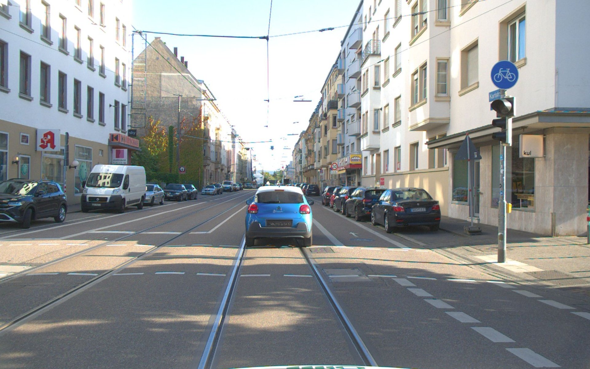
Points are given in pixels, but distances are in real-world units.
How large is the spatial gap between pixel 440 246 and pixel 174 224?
10299 mm

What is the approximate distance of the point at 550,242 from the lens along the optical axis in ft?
42.3

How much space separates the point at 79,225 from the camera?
1845 centimetres

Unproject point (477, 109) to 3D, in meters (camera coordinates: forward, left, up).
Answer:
(19.45, -6.96, 2.71)

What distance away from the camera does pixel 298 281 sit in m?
7.94

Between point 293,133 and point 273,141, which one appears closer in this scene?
point 273,141

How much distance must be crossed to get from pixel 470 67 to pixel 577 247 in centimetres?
1095

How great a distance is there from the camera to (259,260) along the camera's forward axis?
33.2 feet

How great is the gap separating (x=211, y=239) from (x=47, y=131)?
15.4 meters

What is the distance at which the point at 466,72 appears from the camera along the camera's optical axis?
21206mm

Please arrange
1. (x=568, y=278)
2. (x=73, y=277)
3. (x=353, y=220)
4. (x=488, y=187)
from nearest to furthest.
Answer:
1. (x=73, y=277)
2. (x=568, y=278)
3. (x=488, y=187)
4. (x=353, y=220)

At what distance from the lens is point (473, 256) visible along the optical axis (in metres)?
11.4

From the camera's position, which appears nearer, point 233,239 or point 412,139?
point 233,239

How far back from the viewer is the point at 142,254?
1089cm

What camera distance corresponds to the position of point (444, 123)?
23.1 metres

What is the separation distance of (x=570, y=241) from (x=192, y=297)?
1045cm

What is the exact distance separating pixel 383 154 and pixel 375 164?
8.78ft

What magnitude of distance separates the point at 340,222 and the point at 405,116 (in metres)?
11.8

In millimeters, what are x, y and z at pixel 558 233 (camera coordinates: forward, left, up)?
(13997, -7298, -1391)

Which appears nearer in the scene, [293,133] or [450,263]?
[450,263]

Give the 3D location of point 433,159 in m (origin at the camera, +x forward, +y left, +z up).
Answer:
(25.74, -6.95, 1.11)

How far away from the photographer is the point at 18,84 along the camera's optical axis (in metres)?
23.2

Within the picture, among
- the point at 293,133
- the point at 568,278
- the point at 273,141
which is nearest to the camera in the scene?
the point at 568,278
